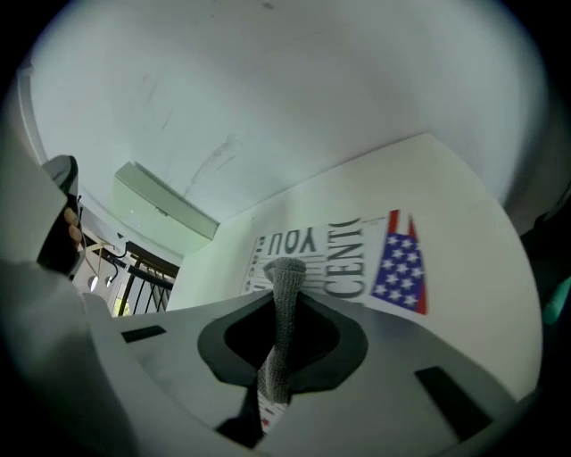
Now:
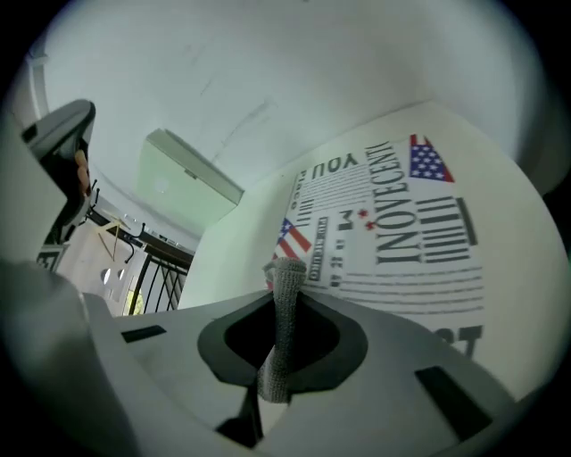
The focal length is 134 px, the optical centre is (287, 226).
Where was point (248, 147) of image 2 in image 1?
[218, 184]
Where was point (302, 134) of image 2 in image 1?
[275, 173]
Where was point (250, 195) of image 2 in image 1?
[225, 228]
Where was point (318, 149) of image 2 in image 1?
[292, 190]
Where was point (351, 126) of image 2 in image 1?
[331, 164]
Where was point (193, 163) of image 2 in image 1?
[163, 200]
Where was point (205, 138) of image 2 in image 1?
[174, 173]
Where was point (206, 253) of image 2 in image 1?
[184, 287]
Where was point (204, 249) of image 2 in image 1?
[183, 281]
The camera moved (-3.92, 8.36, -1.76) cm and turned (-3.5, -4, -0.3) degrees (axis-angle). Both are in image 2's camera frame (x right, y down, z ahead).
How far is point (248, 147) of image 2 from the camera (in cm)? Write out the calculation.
In image 1: (218, 184)
Lens distortion: too large to triangulate
Estimated depth ≈ 30.2 cm
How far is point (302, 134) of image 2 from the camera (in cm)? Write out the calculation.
In image 1: (275, 173)
Lens distortion: too large to triangulate
Estimated depth ≈ 25.9 cm
